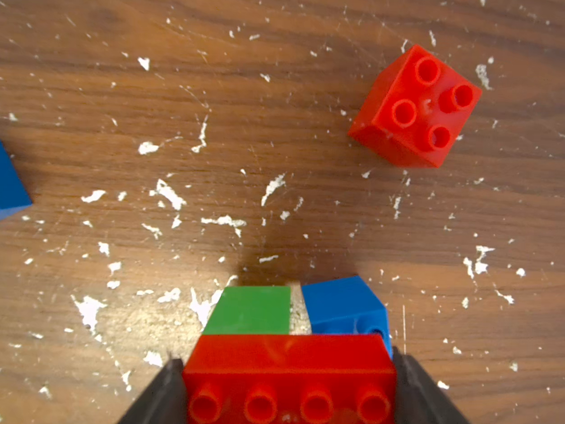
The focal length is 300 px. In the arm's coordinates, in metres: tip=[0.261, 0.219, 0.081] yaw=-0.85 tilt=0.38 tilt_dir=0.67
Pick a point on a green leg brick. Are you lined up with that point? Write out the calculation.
Green leg brick: pixel (253, 310)
Where the gripper would land: (282, 378)
Gap right in the image ≈ -0.011 m
Gap up in the image ≈ 0.008 m
Image right, in the arm's axes = (cos(yaw), sin(yaw)) = (cos(-0.85), sin(-0.85)) = (0.660, -0.751)
Image up, in the arm's axes = (-sin(yaw), cos(yaw)) = (0.751, 0.660)
Move = gap right · image right + gap up · image up = -0.011 · (0.660, -0.751) + 0.008 · (0.751, 0.660) = (-0.001, 0.014) m
Target = tip + move = (0.261, 0.219) + (-0.001, 0.014) = (0.260, 0.233) m
Length of the move = √((-0.001)² + 0.014²) = 0.014 m
Lined up (within 0.02 m)? 0.014 < 0.02, so yes
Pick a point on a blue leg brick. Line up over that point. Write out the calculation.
Blue leg brick: pixel (343, 306)
Where the gripper would land: (282, 378)
Gap right in the image ≈ 0.027 m
Gap up in the image ≈ 0.008 m
Image right, in the arm's axes = (cos(yaw), sin(yaw)) = (cos(-0.85), sin(-0.85)) = (0.660, -0.751)
Image up, in the arm's axes = (-sin(yaw), cos(yaw)) = (0.751, 0.660)
Move = gap right · image right + gap up · image up = 0.027 · (0.660, -0.751) + 0.008 · (0.751, 0.660) = (0.024, -0.015) m
Target = tip + move = (0.261, 0.219) + (0.024, -0.015) = (0.285, 0.204) m
Length of the move = √(0.024² + (-0.015)²) = 0.028 m
Lined up before the move (within 0.02 m)? 0.028 ≥ 0.02, so no
